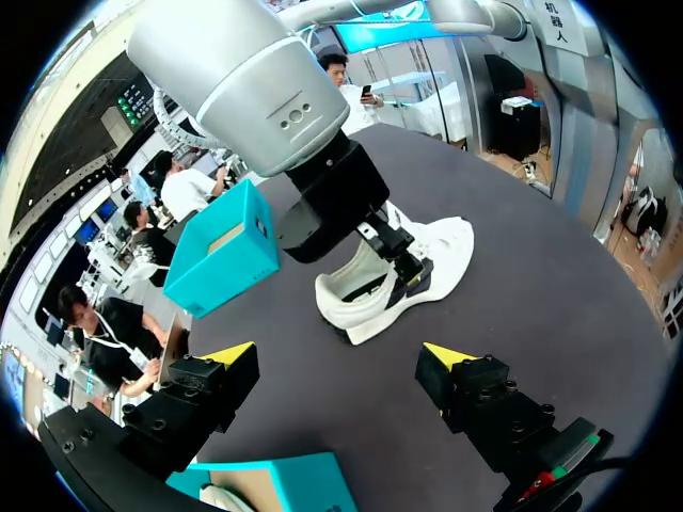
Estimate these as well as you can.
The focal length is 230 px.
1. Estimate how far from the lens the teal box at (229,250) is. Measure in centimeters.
Somewhere near 44.9 cm.
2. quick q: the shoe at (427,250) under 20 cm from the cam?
No
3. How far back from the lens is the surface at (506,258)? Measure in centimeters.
The surface at (506,258) sits about 32.4 cm away.
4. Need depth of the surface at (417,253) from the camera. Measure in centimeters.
Somewhere near 29.6 cm.
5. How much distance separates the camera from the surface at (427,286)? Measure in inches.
Looks like 12.4 in.
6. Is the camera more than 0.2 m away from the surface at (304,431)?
Yes
